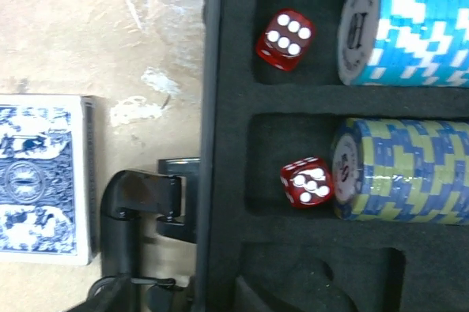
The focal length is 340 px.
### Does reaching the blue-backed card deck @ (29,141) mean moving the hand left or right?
Left.

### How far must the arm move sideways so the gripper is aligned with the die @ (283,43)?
Right by 0.04 meters.

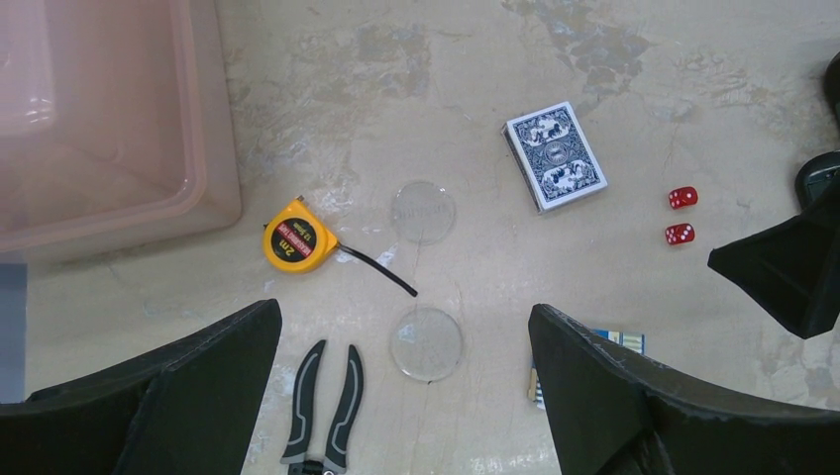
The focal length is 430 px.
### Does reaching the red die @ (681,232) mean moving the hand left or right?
Right.

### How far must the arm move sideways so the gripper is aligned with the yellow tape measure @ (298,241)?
Left by 0.10 meters.

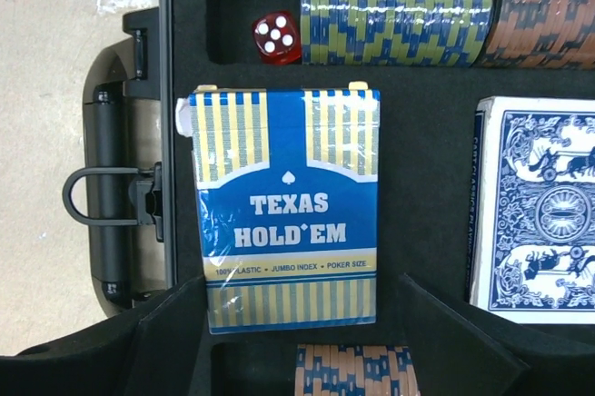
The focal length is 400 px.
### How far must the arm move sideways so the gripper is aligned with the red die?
Left by 0.01 meters.

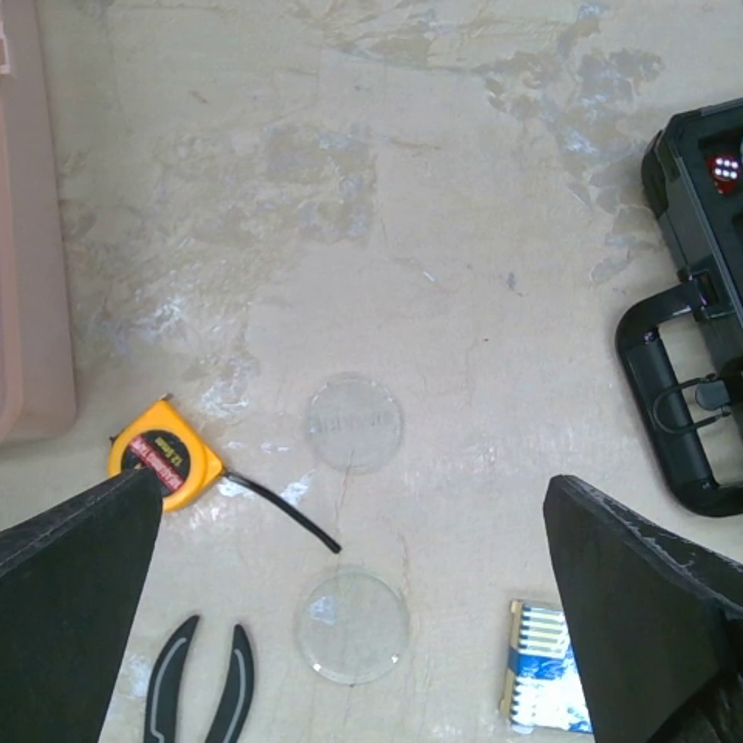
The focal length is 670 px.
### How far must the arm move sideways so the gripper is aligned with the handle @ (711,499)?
Right by 0.20 meters.

